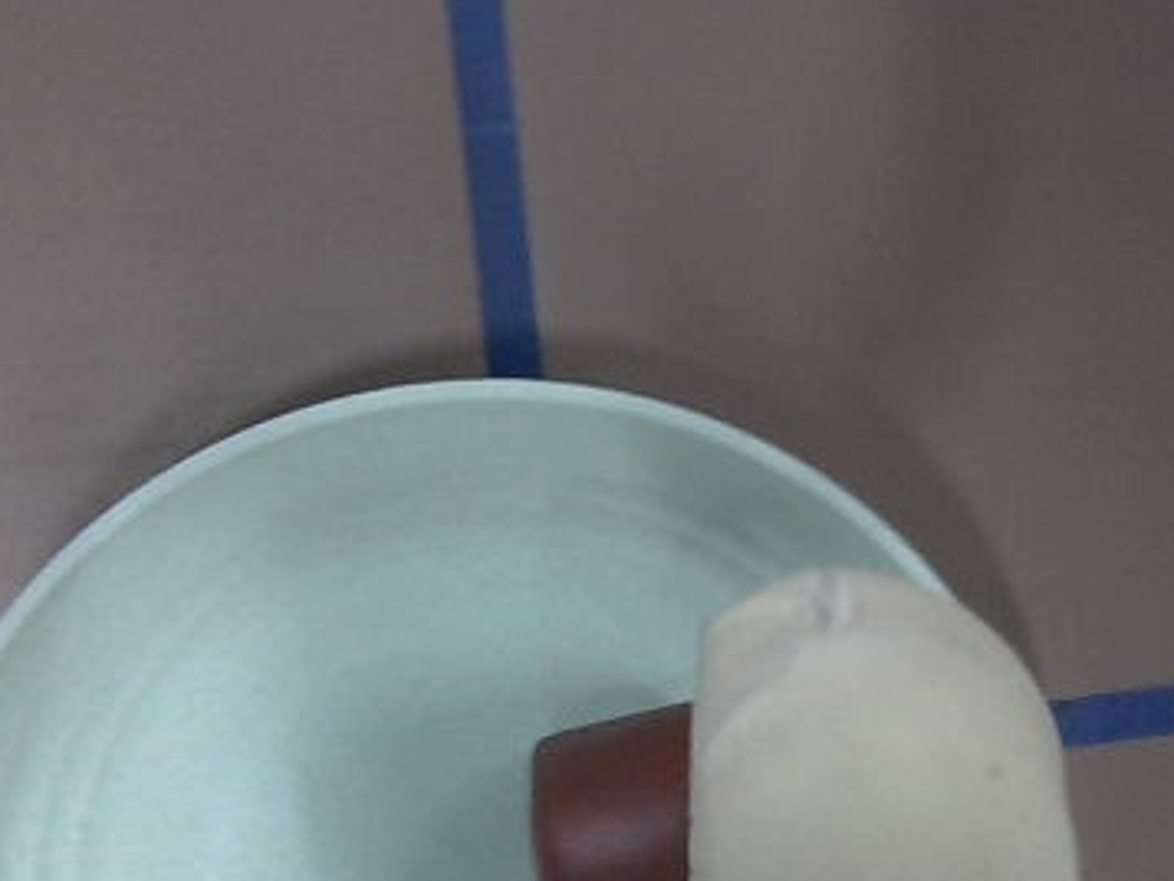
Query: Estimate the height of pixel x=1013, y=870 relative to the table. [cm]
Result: 13.7 centimeters
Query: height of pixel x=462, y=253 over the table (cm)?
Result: 0.0 centimeters
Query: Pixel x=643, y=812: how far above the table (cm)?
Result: 3.8 centimeters
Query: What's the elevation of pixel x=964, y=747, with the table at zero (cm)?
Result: 13.3 centimeters
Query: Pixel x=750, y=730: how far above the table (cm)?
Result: 12.6 centimeters
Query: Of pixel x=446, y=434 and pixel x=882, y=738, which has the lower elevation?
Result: pixel x=446, y=434
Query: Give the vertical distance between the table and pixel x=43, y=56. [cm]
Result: 0.0 centimeters
